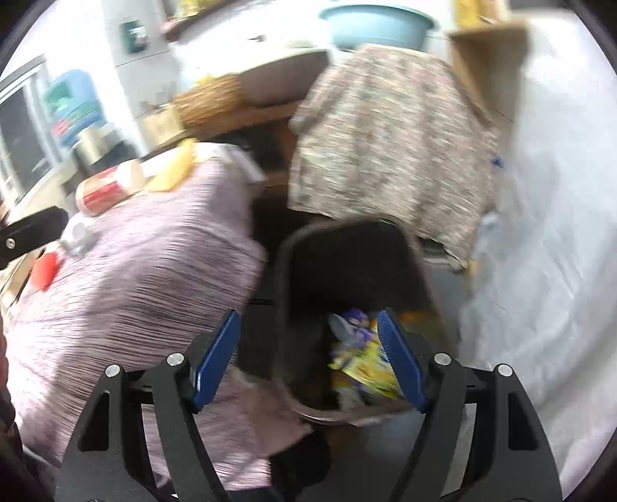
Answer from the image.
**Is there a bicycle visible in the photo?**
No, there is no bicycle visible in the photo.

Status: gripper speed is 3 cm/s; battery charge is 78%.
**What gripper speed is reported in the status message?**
The reported gripper speed is 3 cm/s.

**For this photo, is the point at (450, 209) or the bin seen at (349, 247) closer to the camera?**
bin seen at (349, 247)

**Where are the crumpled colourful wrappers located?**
The crumpled colourful wrappers are in the black container.

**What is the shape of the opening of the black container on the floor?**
The opening of the black container is rounded, resembling an oval.

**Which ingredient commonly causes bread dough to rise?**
Yeast

